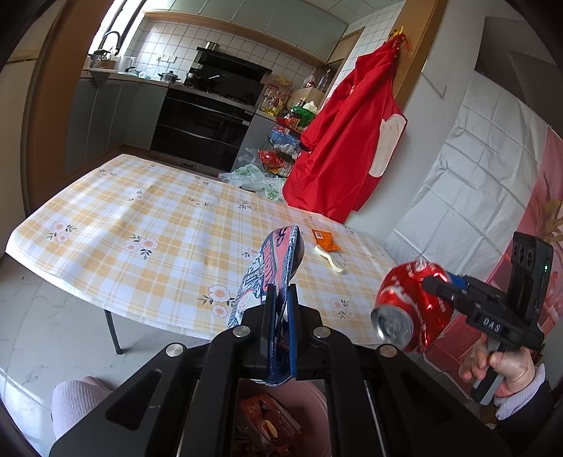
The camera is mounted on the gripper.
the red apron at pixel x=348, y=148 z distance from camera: 29.6 inches.
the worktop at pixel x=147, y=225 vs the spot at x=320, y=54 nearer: The worktop at pixel x=147, y=225.
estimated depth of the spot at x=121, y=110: 51.4 inches.
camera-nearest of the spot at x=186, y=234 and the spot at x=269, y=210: The spot at x=186, y=234.
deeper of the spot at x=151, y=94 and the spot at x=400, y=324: The spot at x=151, y=94.
